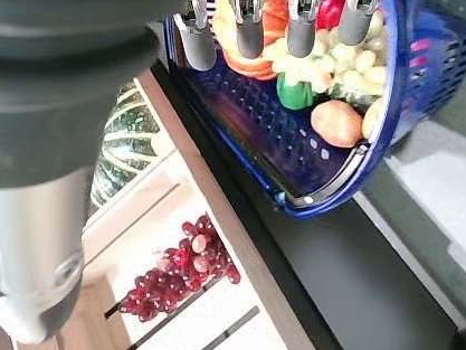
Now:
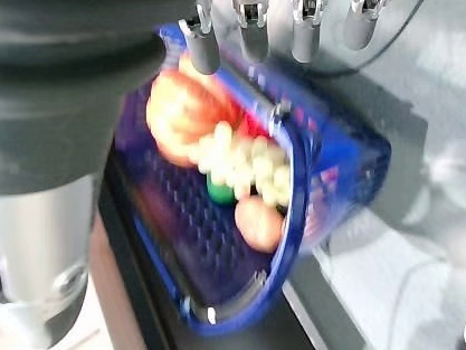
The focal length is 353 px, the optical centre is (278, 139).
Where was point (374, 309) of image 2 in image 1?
[458, 207]
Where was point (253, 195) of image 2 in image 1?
[327, 98]
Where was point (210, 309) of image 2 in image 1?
[306, 197]
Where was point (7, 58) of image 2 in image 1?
on the gripper
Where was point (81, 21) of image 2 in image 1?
on the gripper
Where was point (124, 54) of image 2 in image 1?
on the gripper
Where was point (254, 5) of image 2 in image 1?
on the gripper
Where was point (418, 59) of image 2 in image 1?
out of view
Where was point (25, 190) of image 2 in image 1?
on the gripper
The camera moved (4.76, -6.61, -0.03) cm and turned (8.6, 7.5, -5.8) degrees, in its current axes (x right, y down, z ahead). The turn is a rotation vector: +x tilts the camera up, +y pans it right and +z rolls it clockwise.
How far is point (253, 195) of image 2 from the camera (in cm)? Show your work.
Match in image 1: (327, 98)
Lens distortion: small
Corrected for the turn = (327, 98) rotated by (-8.6, -7.5, 5.8) degrees = (281, 154)
Shift in y = 154 - 195 = -41 px
Pixels from centre = 154 - 139 = 15 px
Depth = (focal length · move down - pixels from centre · move ahead) / shift = (353 · (-6.61) - 15 · (-0.03)) / (-41) = (-2333.33 - (-0.45)) / (-41) = -2332.88 / (-41) = 56.9 cm
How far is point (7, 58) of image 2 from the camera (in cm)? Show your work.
Match in image 1: it moves with the camera, so can't triangulate
Estimated depth ≈ 4.9 cm
